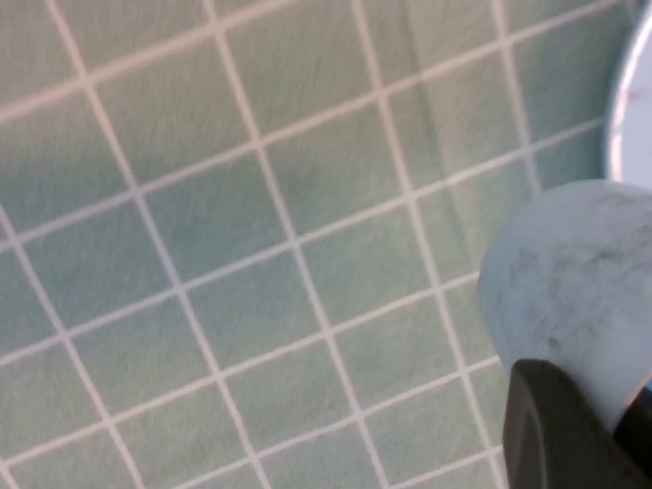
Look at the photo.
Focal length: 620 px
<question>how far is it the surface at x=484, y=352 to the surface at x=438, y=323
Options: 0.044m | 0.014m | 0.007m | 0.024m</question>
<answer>0.024m</answer>
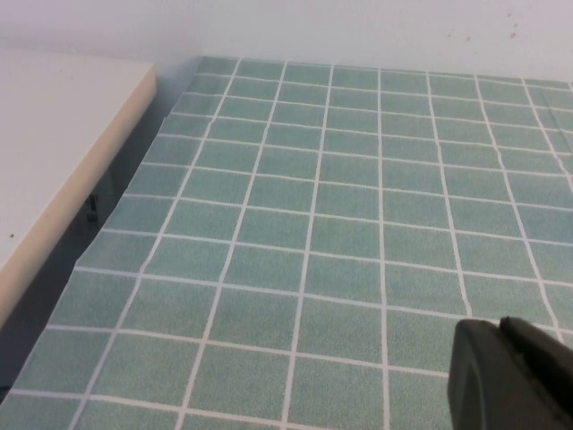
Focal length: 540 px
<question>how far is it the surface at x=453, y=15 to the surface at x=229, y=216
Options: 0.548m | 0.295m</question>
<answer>0.295m</answer>
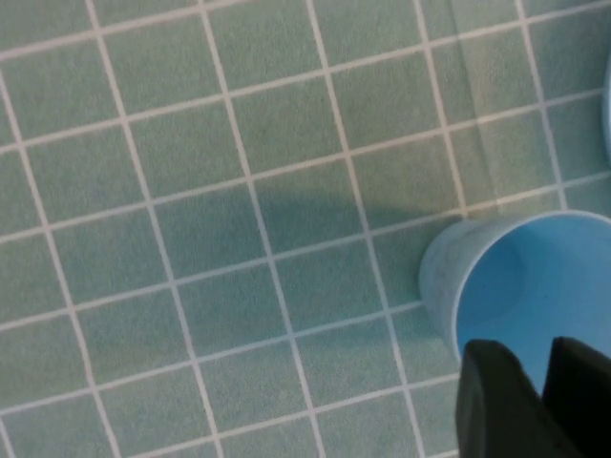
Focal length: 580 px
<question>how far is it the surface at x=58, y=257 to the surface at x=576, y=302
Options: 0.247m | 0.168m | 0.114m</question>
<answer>0.247m</answer>
